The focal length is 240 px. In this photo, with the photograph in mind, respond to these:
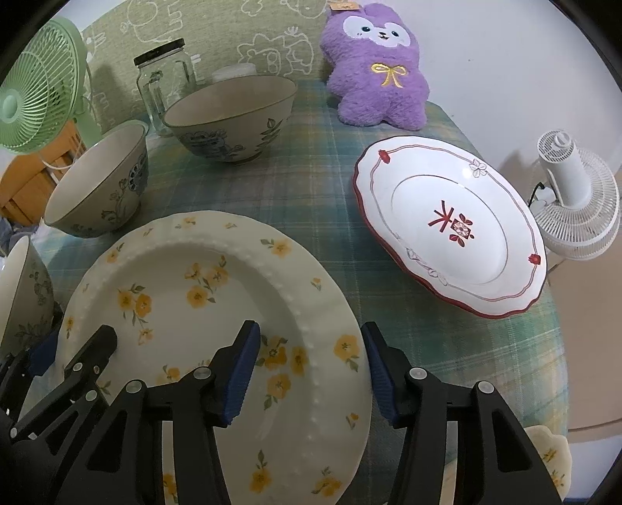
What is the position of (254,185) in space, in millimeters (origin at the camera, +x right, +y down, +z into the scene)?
(-49, -72, 200)

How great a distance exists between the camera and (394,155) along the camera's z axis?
0.591 feet

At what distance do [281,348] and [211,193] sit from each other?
155mm

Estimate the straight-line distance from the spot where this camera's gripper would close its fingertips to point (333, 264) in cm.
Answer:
5.1

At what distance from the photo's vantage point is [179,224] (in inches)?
5.44

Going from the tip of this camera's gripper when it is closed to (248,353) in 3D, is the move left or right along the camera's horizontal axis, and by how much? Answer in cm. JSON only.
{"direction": "left", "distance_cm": 2.7}

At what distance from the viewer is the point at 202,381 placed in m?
0.07

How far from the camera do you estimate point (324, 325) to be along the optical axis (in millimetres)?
106

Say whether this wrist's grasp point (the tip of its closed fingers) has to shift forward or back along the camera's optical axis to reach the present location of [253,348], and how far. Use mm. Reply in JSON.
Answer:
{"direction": "back", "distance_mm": 27}

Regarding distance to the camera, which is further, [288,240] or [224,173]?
[224,173]

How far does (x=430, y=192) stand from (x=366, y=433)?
0.19 meters

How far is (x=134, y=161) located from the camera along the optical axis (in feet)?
0.46

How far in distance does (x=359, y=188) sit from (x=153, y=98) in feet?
0.94

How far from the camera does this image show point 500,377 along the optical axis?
11.3 cm

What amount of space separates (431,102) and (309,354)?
1.584ft

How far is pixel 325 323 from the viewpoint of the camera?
107 millimetres

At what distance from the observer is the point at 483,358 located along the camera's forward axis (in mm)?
122

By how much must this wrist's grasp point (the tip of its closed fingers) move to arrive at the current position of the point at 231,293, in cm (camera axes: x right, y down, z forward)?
(-4.6, -2.1, 0.4)

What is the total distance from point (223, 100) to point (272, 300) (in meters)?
0.23

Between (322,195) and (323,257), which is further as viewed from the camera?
(322,195)

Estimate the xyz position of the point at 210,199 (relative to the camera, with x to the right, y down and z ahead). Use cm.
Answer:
(-8.7, -6.0, 19.4)

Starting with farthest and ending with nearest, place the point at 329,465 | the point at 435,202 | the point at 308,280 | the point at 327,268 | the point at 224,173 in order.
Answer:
the point at 224,173
the point at 435,202
the point at 327,268
the point at 308,280
the point at 329,465

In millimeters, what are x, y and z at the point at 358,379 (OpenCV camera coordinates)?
(21, 48, 92)

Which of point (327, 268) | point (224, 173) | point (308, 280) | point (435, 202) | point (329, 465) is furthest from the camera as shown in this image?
point (224, 173)

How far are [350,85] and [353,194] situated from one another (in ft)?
0.51

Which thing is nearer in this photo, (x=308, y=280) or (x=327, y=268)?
(x=308, y=280)

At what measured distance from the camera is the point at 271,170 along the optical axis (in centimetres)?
20.9
